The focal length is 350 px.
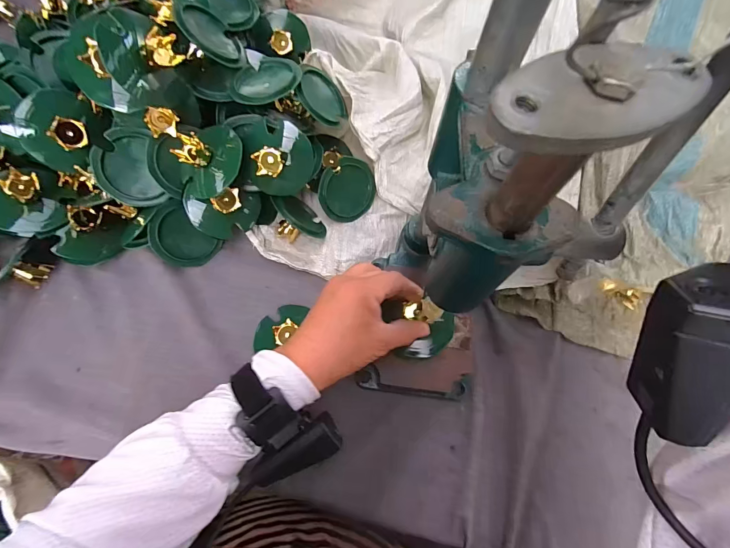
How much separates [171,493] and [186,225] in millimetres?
263

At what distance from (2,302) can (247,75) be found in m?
0.360

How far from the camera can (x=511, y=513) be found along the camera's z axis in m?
0.329

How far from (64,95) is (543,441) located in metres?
0.610

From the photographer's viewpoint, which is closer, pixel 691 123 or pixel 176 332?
pixel 691 123

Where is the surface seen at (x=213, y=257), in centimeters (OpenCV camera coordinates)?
(-17.7, -1.9, 40.7)

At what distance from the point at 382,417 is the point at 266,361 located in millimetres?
149

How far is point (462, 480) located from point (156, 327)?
353 mm

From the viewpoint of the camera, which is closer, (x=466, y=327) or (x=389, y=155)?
(x=466, y=327)

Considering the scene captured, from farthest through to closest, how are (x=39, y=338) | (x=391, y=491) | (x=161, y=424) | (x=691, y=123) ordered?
(x=39, y=338), (x=391, y=491), (x=161, y=424), (x=691, y=123)

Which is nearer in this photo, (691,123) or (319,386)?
(691,123)

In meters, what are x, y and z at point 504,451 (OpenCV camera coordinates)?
(0.140, 0.178, 0.350)

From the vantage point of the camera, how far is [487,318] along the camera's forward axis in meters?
0.405

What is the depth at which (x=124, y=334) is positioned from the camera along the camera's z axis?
14.59 inches

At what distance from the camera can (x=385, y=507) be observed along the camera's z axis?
32.6 centimetres

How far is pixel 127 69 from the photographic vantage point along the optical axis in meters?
0.360

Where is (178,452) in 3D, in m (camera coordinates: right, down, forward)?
(-0.122, 0.117, 0.229)

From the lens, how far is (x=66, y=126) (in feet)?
1.079

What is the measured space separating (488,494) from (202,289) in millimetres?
366

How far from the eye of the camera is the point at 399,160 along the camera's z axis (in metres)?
0.455

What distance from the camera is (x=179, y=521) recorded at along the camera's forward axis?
223mm

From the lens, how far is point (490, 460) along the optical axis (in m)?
0.349

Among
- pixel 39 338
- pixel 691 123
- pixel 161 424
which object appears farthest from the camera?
pixel 39 338
